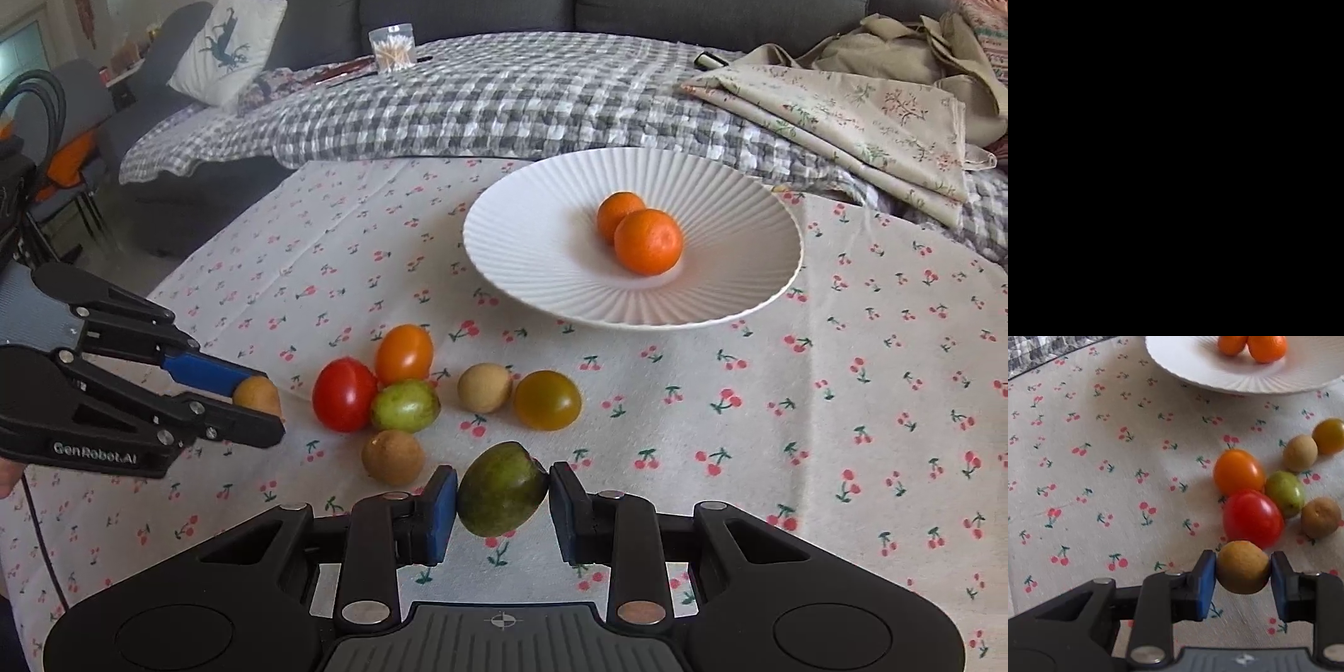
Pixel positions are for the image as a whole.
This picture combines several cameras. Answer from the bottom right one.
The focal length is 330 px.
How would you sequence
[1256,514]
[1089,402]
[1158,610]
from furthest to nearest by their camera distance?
1. [1089,402]
2. [1256,514]
3. [1158,610]

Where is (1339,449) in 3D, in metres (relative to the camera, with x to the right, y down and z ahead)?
(0.125, -0.042, 0.228)

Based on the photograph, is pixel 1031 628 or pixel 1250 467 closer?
pixel 1031 628

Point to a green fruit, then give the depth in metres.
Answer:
(1284, 492), 0.198 metres

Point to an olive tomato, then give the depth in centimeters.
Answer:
(1331, 434), 22.4 centimeters

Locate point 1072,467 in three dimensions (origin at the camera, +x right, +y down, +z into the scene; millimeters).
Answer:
(-89, -29, 268)

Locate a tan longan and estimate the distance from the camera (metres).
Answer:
(1243, 567), 0.136 metres

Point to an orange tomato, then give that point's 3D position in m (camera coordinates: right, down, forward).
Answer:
(1238, 472), at (0.041, -0.021, 0.211)

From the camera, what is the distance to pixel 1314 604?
3.67 inches

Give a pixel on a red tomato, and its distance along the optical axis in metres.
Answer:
(1252,518), 0.184 metres

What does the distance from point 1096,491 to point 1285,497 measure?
0.142m

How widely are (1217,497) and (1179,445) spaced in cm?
5.9

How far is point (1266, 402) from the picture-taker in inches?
10.98

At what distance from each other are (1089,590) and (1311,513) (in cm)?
14.8

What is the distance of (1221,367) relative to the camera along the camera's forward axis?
298 mm

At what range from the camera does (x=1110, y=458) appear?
0.870 feet

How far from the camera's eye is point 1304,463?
0.727 ft

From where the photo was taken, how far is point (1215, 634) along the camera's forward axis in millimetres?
181

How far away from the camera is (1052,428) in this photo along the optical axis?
0.977 ft

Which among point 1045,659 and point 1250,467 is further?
point 1250,467

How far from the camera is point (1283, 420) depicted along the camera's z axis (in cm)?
26.2

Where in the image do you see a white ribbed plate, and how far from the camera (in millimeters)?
[1182,339], 310 millimeters

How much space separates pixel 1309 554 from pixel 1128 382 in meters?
0.239
